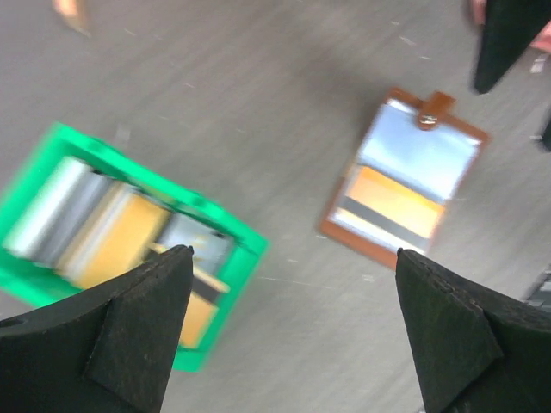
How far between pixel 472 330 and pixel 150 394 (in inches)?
3.49

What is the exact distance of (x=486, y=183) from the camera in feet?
1.178

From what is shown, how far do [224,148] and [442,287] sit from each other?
295mm

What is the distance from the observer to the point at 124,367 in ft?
0.305

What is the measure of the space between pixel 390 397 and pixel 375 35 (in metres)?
0.360

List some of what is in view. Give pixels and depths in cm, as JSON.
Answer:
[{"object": "green bin", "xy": [0, 257], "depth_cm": 28.1}]

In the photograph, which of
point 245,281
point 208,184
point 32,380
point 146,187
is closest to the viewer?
point 32,380

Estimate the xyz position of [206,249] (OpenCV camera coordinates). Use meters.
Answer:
(-0.060, 0.038, 0.330)

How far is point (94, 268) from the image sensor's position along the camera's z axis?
0.309m

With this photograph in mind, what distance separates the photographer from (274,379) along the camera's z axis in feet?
1.059

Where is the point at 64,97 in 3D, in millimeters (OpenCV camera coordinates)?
(-206, -107, 376)

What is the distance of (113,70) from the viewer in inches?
15.05

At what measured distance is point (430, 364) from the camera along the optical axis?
0.107 meters

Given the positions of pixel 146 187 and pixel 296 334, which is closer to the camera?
pixel 146 187

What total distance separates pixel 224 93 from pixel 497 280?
32.2 cm

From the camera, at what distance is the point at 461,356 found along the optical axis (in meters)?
0.086

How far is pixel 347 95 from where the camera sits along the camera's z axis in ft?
1.239

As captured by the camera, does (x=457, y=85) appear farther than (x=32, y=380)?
Yes
